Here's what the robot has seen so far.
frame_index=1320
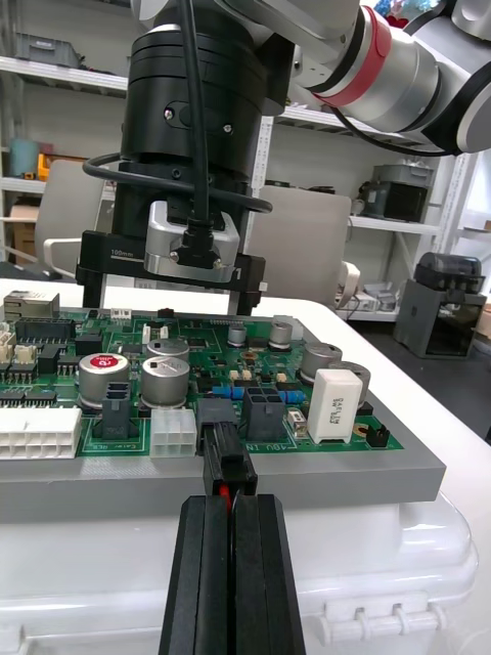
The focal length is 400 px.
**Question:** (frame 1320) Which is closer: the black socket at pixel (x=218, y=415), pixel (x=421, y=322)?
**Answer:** the black socket at pixel (x=218, y=415)

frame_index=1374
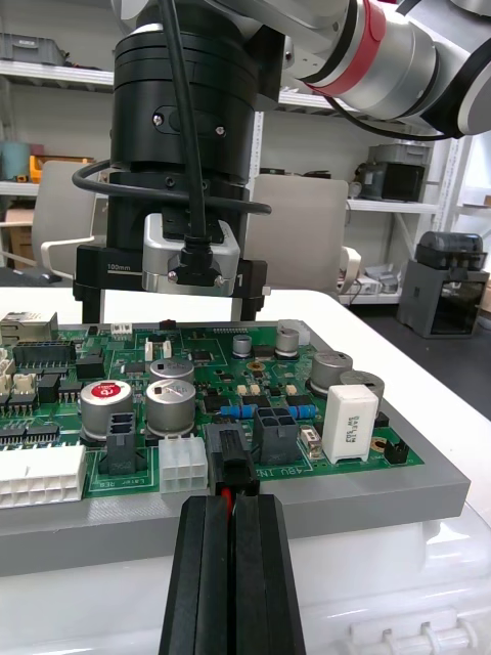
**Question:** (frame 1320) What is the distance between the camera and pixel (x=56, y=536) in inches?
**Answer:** 4.9 inches

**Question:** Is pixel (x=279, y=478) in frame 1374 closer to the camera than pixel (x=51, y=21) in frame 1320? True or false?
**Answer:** true

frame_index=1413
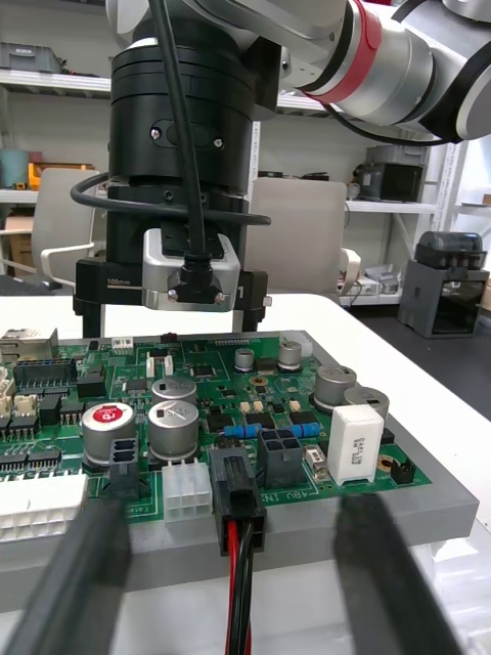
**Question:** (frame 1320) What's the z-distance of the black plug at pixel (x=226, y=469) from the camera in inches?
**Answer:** 4.4 inches

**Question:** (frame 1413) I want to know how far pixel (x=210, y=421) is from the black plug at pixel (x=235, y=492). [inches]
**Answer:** 2.2 inches

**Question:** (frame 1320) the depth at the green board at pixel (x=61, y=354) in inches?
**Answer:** 7.5 inches

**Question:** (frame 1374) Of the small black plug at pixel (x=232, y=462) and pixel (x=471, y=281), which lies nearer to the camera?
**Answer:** the small black plug at pixel (x=232, y=462)

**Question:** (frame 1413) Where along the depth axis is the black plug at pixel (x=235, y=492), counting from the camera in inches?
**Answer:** 4.4 inches

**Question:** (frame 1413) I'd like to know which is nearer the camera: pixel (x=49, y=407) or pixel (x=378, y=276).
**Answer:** pixel (x=49, y=407)

